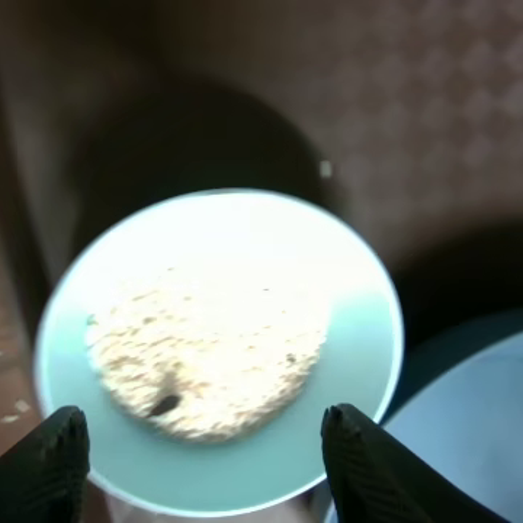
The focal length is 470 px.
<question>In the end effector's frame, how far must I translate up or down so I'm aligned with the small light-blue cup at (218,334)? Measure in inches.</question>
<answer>down by 1.4 in</answer>
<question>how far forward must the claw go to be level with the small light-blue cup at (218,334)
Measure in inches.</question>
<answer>3.3 in</answer>
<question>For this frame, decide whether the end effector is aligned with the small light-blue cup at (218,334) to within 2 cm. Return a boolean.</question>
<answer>false</answer>
